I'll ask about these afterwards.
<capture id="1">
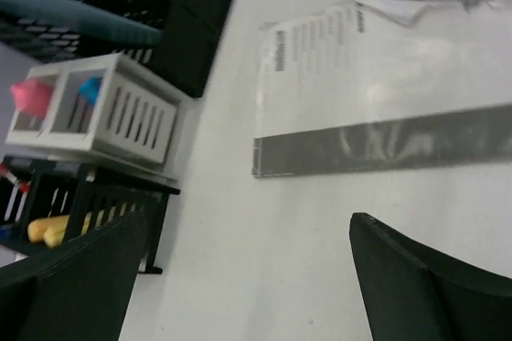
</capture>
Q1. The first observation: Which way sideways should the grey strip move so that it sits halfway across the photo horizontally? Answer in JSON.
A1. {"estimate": "left"}

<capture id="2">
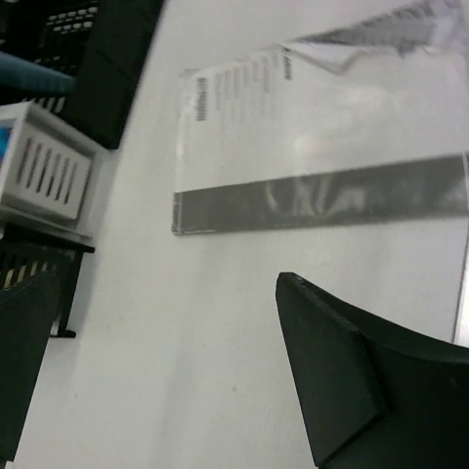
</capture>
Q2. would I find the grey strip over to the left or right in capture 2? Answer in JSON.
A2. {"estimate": "right"}

